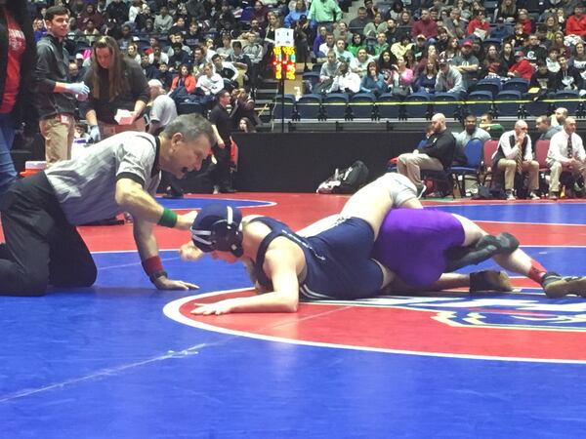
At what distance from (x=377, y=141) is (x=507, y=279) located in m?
11.1

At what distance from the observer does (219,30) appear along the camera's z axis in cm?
2327

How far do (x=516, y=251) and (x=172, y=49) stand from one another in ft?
59.2

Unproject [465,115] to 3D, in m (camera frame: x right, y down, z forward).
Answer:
(2.75, -1.66, 17.11)

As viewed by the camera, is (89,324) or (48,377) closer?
(48,377)

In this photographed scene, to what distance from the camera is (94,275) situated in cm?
564

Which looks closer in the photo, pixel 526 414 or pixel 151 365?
pixel 526 414

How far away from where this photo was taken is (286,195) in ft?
51.4

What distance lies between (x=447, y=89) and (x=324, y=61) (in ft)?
9.92

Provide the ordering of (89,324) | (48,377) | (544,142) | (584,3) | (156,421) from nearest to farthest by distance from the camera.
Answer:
(156,421) → (48,377) → (89,324) → (544,142) → (584,3)

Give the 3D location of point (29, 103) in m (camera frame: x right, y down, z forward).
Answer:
(-1.50, -0.66, 6.11)

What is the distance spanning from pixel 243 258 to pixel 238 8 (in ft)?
66.7

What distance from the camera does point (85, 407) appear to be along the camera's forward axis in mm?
2967

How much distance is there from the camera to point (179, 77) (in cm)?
2012

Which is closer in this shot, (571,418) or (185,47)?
(571,418)

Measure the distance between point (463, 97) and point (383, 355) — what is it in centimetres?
1442

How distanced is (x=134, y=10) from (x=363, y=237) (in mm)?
21158

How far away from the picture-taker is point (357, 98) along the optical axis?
60.4 ft

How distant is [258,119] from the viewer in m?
18.8

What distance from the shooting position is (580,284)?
16.7 ft

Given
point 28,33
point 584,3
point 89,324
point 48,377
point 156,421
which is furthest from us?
point 584,3

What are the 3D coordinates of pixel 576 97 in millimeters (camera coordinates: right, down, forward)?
(4411, -1906, 16672)

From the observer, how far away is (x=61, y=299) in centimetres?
515
